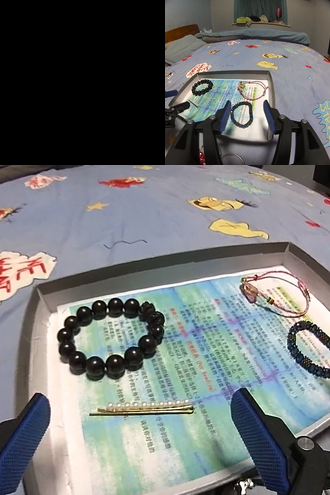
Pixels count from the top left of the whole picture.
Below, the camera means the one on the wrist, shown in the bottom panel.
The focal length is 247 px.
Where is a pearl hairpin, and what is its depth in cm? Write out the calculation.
Pixel: (141, 408)
Endpoints: (96, 410), (193, 406)
Size in pixels = sqrt((193 - 96)^2 + (410 - 406)^2) = 97 px
Real size: about 6.5 cm
Distance from the camera = focal length * real size / size in pixels = 247 * 6.5 / 97 = 16.6 cm
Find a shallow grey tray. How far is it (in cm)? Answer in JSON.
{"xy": [46, 303], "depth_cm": 22.1}
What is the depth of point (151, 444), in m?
0.140
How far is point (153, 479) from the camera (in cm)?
12.3
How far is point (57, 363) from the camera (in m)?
0.186
